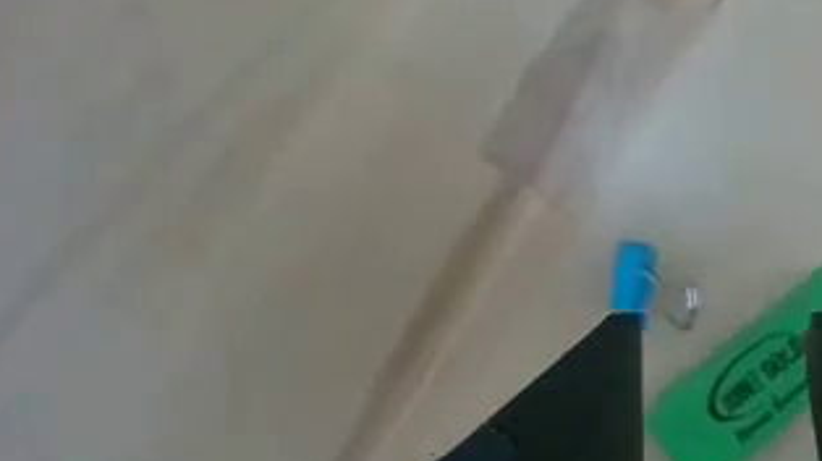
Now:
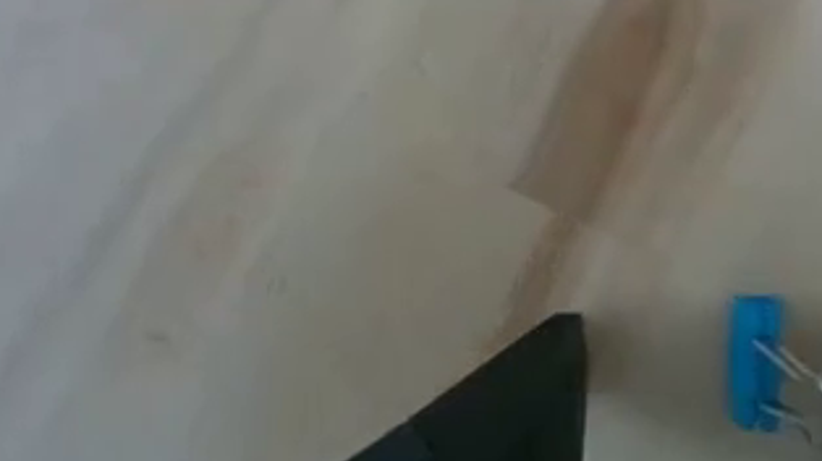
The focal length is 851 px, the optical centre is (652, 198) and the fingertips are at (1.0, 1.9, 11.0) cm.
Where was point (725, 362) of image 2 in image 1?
[611, 282]
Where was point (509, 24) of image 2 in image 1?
[489, 42]
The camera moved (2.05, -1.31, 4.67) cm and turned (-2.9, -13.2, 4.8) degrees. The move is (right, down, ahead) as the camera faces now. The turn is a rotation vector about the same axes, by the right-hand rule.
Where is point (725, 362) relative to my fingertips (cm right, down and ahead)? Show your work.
Same point in image 1: (611, 282)
Lens distortion: small
Without the rotation = (611, 282) rotated by (2.9, 13.2, -4.8) degrees = (814, 234)
Shift in y = 234 - 362 = -128 px
Pixels from centre = 234 - 198 = 36 px
Depth = (focal length · move down - pixels from centre · move ahead) / shift = (851 · (-1.31) - 36 · 4.67) / (-128) = (-1114.81 - 168.12) / (-128) = -1282.93 / (-128) = 10.0 cm
Right of the camera = (x - centre x) · depth / focal length = (725 - 652) · 10.0 / 851 = 0.9 cm
Down from the camera = (y - centre y) · depth / focal length = (362 - 198) · 10.0 / 851 = 1.9 cm
From the fingertips = (right, down, depth) - fingertips = (0.9, 1.9, 10.0) - (1.0, 1.9, 11.0) = (-0.1, 0.0, -1.0) cm
Between the fingers? yes
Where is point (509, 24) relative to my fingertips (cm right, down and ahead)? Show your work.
Same point in image 1: (489, 42)
Lens distortion: small
Without the rotation = (489, 42) rotated by (2.9, 13.2, -4.8) degrees = (672, 6)
Shift in x = 672 - 509 = 163 px
Pixels from centre = 672 - 652 = 20 px
Depth = (focal length · move right - pixels from centre · move ahead) / shift = (851 · 2.05 - 20 · 4.67) / 163 = (1744.55 - 93.4) / 163 = 1651.15 / 163 = 10.1 cm
Right of the camera = (x - centre x) · depth / focal length = (509 - 652) · 10.1 / 851 = -1.7 cm
Down from the camera = (y - centre y) · depth / focal length = (24 - 198) · 10.1 / 851 = -2.1 cm
From the fingertips = (right, down, depth) - fingertips = (-1.7, -2.1, 10.1) - (1.0, 1.9, 11.0) = (-2.7, -4.0, -0.9) cm
Between the fingers? no
